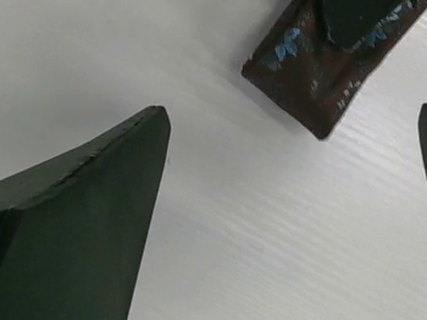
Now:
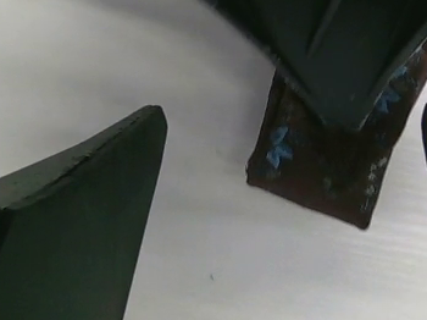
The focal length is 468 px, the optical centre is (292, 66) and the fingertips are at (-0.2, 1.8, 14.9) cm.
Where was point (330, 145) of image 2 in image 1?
[326, 56]
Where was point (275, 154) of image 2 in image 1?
[282, 49]
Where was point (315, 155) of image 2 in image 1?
[312, 60]
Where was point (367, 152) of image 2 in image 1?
[350, 70]
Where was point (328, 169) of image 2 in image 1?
[318, 74]
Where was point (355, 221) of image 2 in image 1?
[316, 131]
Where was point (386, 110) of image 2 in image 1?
[372, 45]
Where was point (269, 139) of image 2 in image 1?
[282, 35]
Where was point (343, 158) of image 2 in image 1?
[331, 70]
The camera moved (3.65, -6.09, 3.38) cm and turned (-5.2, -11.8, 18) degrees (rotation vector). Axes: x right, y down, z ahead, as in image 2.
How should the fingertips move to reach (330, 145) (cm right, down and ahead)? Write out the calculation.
Match in image 1: (326, 56)
Lens distortion: small
Without the rotation = (326, 56) rotated by (5.2, 11.8, -18) degrees = (413, -13)
Shift in y = -13 - 145 = -158 px
Pixels from centre = -13 - 66 = -79 px
Depth = (focal length * move down - pixels from centre * move ahead) / shift = (468 * (-6.09) - (-79) * 3.38) / (-158) = (-2850.12 - (-267.02)) / (-158) = -2583.1 / (-158) = 16.3 cm
Right of the camera = (x - centre x) * depth / focal length = (330 - 292) * 16.3 / 468 = 1.3 cm
Down from the camera = (y - centre y) * depth / focal length = (145 - 66) * 16.3 / 468 = 2.8 cm
Offset = (right, down, depth) - fingertips = (1.3, 2.8, 16.3) - (-0.2, 1.8, 14.9) = (1.5, 1.0, 1.4) cm
Would closing now pinch that exact spot? maybe
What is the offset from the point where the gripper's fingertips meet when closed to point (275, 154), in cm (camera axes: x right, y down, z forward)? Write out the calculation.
Match in image 1: (282, 49)
Lens distortion: small
Without the rotation = (282, 49) rotated by (5.2, 11.8, -18) degrees = (366, -5)
Shift in y = -5 - 154 = -159 px
Pixels from centre = -5 - 66 = -71 px
Depth = (focal length * move down - pixels from centre * move ahead) / shift = (468 * (-6.09) - (-71) * 3.38) / (-159) = (-2850.12 - (-239.98)) / (-159) = -2610.14 / (-159) = 16.4 cm
Right of the camera = (x - centre x) * depth / focal length = (275 - 292) * 16.4 / 468 = -0.6 cm
Down from the camera = (y - centre y) * depth / focal length = (154 - 66) * 16.4 / 468 = 3.1 cm
Offset = (right, down, depth) - fingertips = (-0.6, 3.1, 16.4) - (-0.2, 1.8, 14.9) = (-0.4, 1.3, 1.5) cm
Would closing now pinch that exact spot? no
